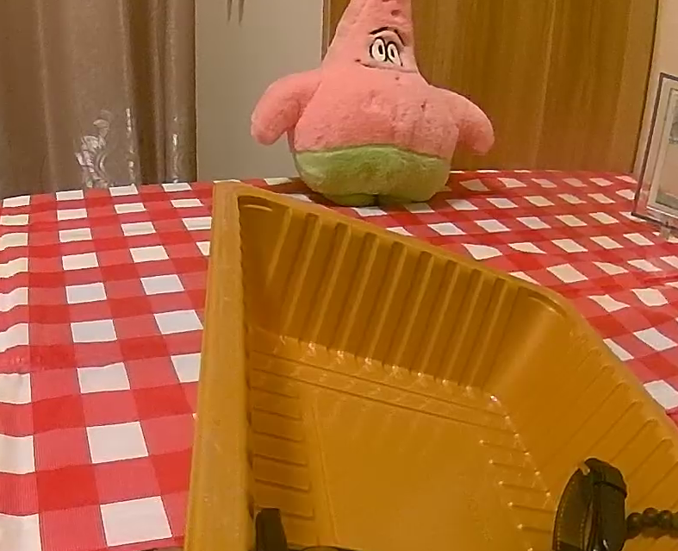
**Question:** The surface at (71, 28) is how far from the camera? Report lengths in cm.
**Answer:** Estimated at 128.5 cm.

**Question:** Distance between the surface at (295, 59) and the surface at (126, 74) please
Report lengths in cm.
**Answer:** Roughly 74.7 cm.

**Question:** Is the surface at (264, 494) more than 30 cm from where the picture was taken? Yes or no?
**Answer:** no

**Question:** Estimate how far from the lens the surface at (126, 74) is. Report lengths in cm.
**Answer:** It's 135.2 cm away.

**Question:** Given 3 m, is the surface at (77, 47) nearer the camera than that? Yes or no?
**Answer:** yes

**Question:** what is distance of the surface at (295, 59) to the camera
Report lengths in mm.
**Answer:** It's roughly 765 mm from the lens.

